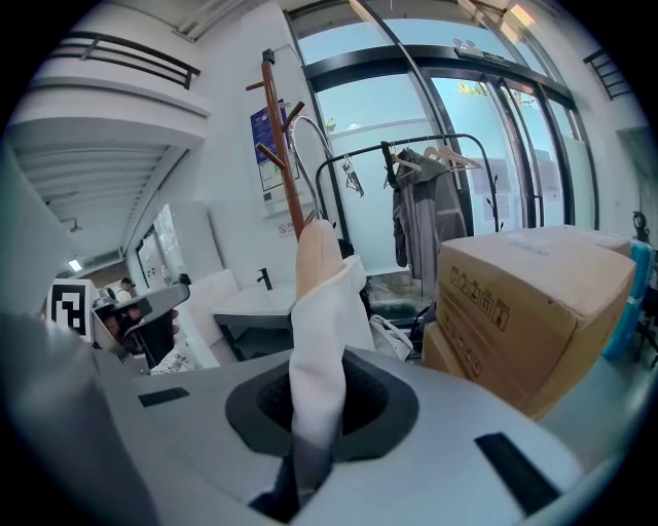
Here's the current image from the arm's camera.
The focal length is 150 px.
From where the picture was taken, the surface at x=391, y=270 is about 51.4 inches away.
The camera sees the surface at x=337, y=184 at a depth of 44.9 inches.
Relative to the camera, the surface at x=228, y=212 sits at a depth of 45.8 inches.
